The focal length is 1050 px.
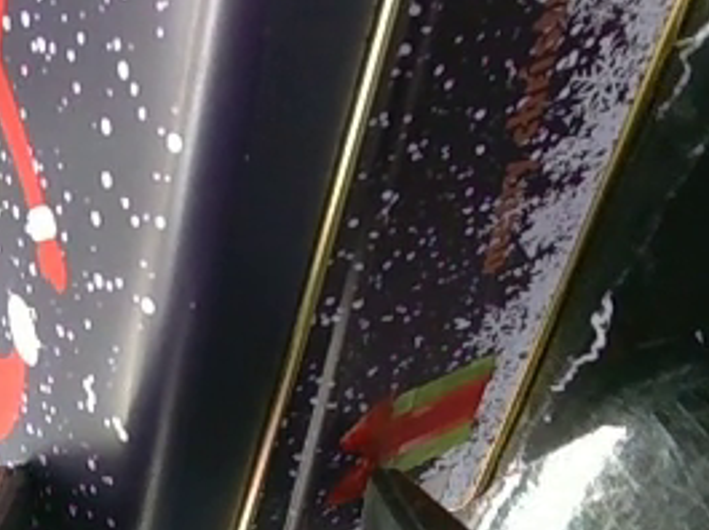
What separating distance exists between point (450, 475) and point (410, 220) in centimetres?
5.8

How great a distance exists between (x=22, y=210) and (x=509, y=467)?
89 mm

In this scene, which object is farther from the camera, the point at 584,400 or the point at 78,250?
the point at 584,400

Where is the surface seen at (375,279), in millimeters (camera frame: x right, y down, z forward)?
(2, 2, 113)

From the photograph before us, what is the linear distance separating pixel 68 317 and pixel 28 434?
27 mm

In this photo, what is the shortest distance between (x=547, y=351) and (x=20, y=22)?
87 millimetres

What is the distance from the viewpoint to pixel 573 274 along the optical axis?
5.72 inches

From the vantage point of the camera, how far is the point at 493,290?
0.131 meters

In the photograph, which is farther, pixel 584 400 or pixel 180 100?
pixel 584 400

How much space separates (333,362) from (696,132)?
2.02 inches

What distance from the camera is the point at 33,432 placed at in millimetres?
132

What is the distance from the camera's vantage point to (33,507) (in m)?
0.129

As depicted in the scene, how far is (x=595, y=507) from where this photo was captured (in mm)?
157

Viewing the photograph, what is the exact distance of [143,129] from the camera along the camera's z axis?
95mm

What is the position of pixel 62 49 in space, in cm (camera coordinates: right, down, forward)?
(-2.9, -2.1, 10.3)

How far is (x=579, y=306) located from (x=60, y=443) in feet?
0.239

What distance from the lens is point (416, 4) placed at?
0.093 m

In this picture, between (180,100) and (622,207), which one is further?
(622,207)

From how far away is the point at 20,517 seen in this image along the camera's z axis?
0.390 ft

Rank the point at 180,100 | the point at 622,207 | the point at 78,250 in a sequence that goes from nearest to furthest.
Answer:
the point at 180,100 < the point at 78,250 < the point at 622,207

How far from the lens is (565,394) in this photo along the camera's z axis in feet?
0.511

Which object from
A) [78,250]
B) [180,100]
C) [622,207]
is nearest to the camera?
[180,100]

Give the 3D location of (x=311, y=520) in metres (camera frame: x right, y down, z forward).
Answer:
(-0.006, 0.033, 0.135)
